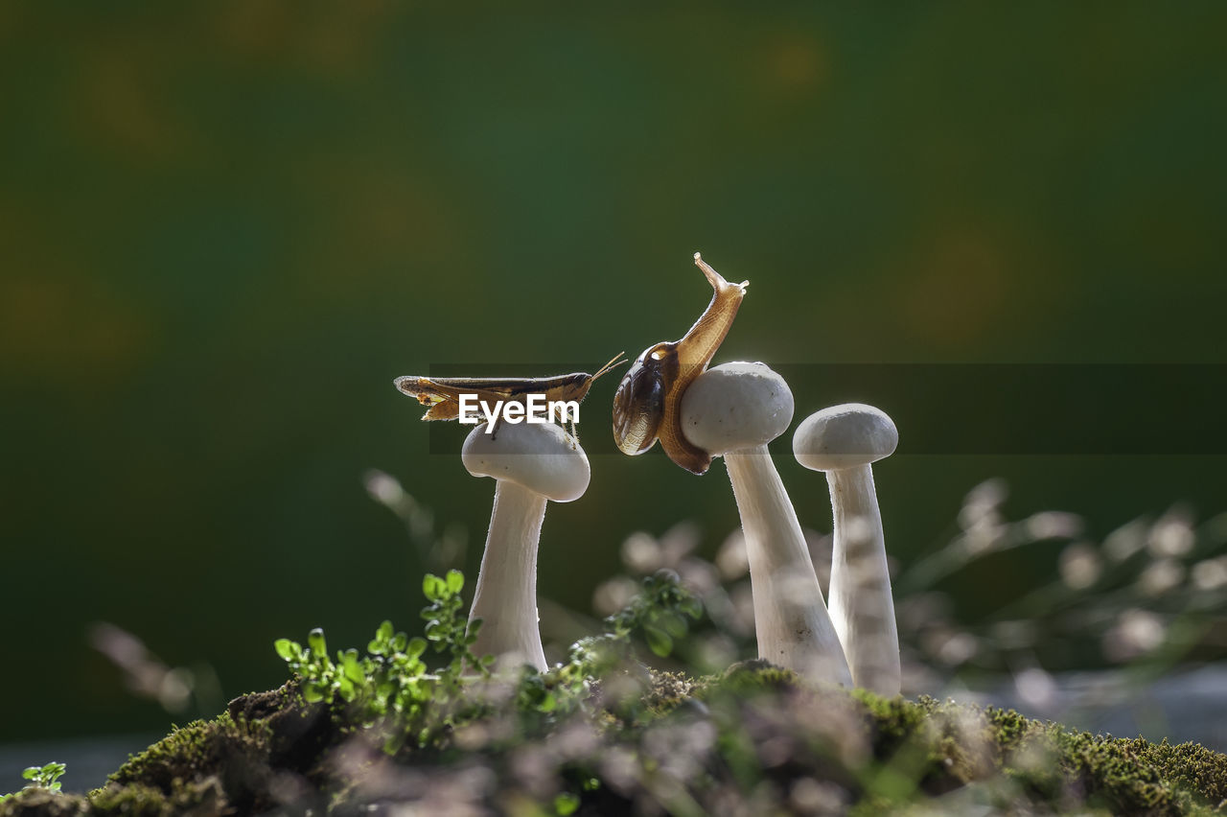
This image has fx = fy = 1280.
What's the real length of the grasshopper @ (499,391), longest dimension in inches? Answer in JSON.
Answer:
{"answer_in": 1.1}
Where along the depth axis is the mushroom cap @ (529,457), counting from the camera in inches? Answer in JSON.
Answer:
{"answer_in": 5.6}
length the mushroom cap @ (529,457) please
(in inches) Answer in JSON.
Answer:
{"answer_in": 0.6}
